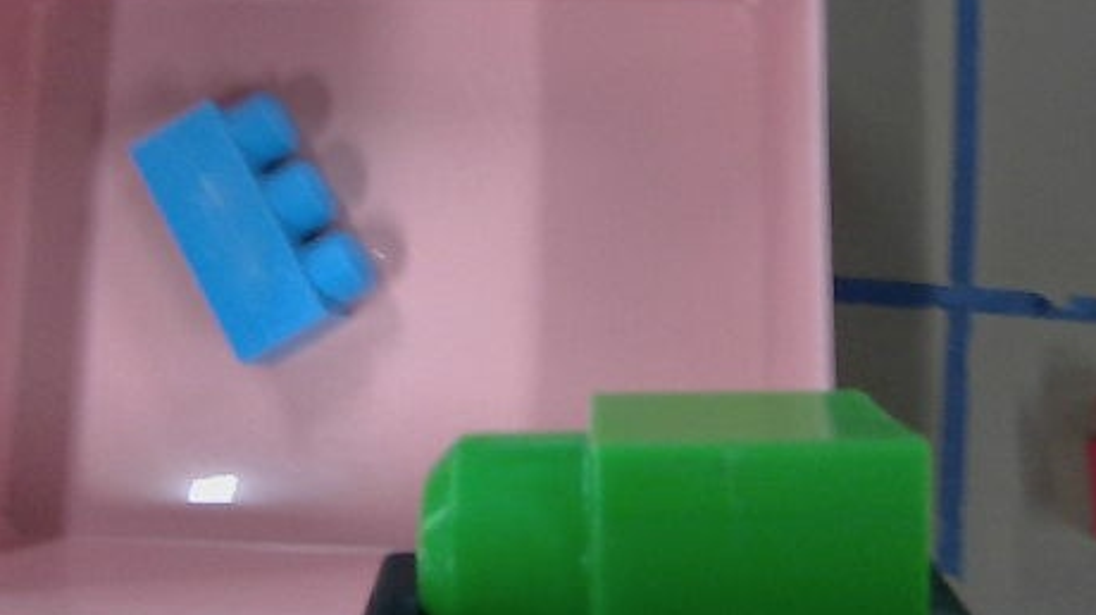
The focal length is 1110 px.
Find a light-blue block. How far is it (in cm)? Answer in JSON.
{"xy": [246, 210], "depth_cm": 42.0}
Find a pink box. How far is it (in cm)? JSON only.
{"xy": [549, 72], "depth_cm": 45.3}
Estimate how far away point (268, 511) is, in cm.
43.8
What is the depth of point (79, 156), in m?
0.462
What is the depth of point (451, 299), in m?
0.444
